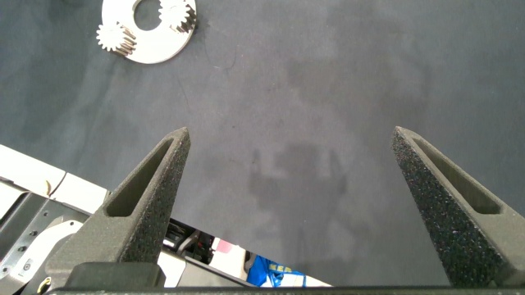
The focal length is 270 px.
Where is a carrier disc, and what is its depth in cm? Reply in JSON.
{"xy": [155, 49], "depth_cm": 37.5}
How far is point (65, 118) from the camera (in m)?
0.405
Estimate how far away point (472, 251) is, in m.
0.076
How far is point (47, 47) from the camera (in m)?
0.404
